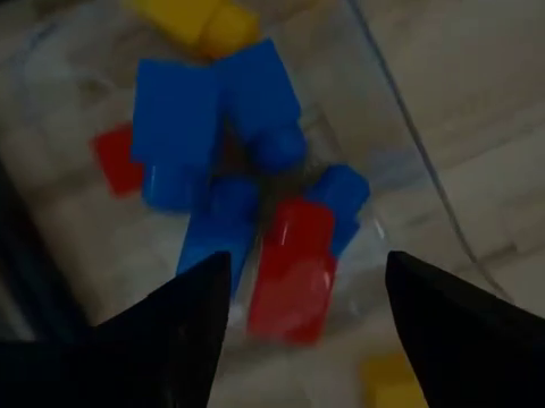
**To close up the space between the gripper and the red block at pixel <110, 143>, which way should the gripper move sideways?**
left

**Which direction, right or left, would a robot push the red block at pixel <110, 143> to get it to the cyan block at pixel <340, 190>?**
right

**To steer the gripper toward the red block at pixel <110, 143>, which vertical direction in the image is correct?**
up

